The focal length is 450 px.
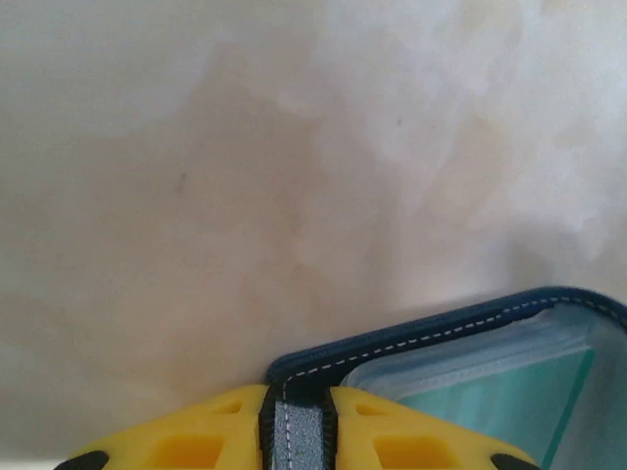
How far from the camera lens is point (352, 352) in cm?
9.0

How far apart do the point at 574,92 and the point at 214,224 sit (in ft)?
0.247

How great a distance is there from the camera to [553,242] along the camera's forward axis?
109 mm

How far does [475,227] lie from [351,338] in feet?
0.116

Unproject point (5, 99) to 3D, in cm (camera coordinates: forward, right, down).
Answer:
(5.6, -4.0, -1.7)

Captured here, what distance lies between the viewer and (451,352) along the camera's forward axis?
0.307ft

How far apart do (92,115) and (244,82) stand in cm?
2.2

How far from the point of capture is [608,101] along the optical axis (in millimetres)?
95

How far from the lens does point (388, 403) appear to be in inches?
3.18

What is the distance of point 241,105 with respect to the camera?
0.068 meters

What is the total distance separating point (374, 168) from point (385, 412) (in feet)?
0.141

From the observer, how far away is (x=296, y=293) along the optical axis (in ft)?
0.283

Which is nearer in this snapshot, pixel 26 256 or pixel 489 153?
pixel 26 256

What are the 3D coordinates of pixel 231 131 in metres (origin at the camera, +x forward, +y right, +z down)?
(0.069, -0.013, -0.016)

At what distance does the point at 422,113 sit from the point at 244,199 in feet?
0.115

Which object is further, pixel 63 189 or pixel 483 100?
pixel 483 100

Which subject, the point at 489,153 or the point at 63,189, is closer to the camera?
the point at 63,189

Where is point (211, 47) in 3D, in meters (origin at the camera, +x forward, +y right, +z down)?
(0.063, -0.014, -0.026)

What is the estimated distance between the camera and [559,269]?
0.114 metres

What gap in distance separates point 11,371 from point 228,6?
67 millimetres

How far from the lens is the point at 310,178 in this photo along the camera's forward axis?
3.03 inches
